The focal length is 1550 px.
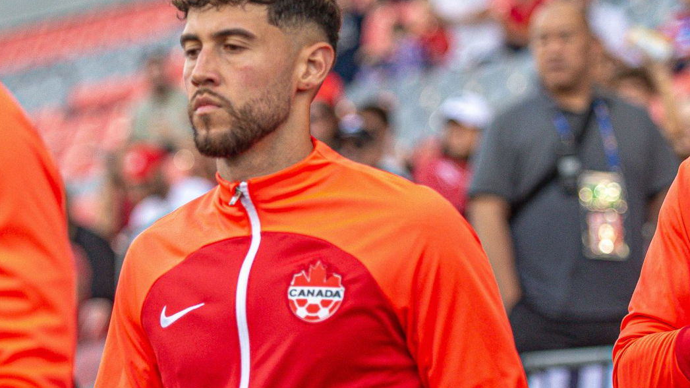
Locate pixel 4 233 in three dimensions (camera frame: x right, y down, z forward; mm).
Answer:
(-570, 66, 2592)

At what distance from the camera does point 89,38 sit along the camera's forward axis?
24764mm

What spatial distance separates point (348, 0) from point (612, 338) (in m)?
7.94

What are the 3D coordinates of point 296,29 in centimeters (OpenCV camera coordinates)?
(-11, -37, 346)

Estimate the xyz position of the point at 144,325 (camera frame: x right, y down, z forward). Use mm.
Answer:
(-438, 287, 3398)

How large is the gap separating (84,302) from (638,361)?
441 cm

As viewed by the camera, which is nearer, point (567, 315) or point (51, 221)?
point (51, 221)

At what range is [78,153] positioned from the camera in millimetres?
18938

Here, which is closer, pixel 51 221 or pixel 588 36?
pixel 51 221

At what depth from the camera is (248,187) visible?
341cm

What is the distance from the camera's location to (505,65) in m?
11.9

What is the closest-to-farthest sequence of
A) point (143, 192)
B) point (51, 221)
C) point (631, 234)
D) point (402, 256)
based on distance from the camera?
point (51, 221), point (402, 256), point (631, 234), point (143, 192)

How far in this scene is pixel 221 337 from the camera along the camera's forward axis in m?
3.26

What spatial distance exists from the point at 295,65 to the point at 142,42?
1961cm

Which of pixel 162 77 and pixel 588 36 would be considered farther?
pixel 162 77

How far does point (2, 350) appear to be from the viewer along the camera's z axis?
8.31 feet

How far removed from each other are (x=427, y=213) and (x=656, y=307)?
20.4 inches

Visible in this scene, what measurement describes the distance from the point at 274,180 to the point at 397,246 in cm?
32

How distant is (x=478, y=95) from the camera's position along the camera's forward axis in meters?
11.6

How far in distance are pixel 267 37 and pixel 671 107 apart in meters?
4.68

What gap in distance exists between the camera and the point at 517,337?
606cm

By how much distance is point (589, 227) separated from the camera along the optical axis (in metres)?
5.93

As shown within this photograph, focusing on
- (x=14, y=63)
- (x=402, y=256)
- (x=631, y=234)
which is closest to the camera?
(x=402, y=256)
